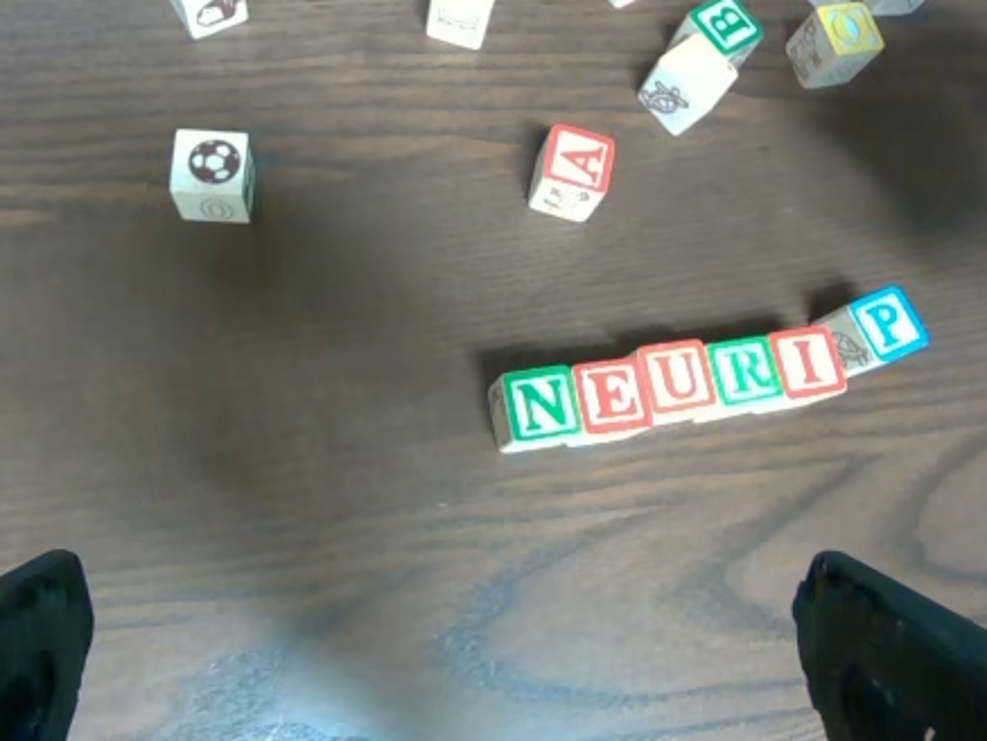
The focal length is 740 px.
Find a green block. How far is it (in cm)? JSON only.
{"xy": [744, 371], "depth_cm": 31.1}
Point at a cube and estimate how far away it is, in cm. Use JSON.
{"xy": [213, 166], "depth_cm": 30.8}
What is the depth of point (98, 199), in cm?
33.0
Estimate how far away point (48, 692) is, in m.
0.089
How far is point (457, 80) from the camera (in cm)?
37.1
